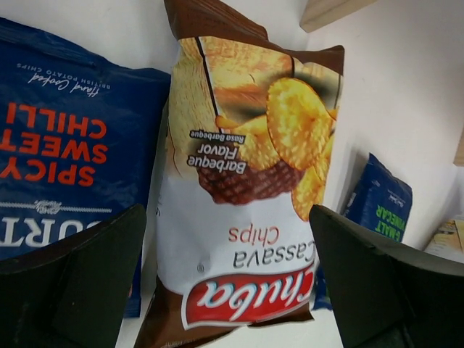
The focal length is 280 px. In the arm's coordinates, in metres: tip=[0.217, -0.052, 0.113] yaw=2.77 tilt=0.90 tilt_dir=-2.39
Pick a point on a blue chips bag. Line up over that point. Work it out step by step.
Blue chips bag: pixel (81, 115)
Going straight down, the gripper lands at: (194, 199)
Offset right in the picture ≈ -0.067 m
Offset up in the picture ≈ 0.056 m
Picture right, in the arm's axes = (cos(yaw), sin(yaw)) = (cos(2.77), sin(2.77)) = (-0.932, 0.363)
Picture up, in the arm's axes = (-sin(yaw), cos(yaw)) = (-0.363, -0.932)
Move = offset right × picture right + offset up × picture up = -0.067 × (-0.932, 0.363) + 0.056 × (-0.363, -0.932) = (0.042, -0.077) m
New position = tip + move = (0.217, -0.052) + (0.042, -0.077) = (0.259, -0.129) m
Distance to move = √(0.042² + (-0.077)²) = 0.088 m
Lined up already (within 0.02 m)? 0.088 ≥ 0.02, so no
